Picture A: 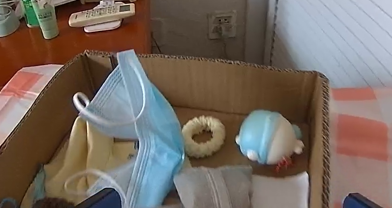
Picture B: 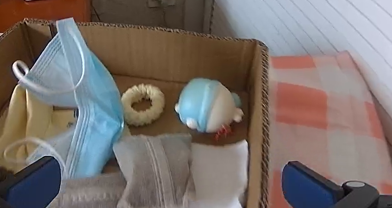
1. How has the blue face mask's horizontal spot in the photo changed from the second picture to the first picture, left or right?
right
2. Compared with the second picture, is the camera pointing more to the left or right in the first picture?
left
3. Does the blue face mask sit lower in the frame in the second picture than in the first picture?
no
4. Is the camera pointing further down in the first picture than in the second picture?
no
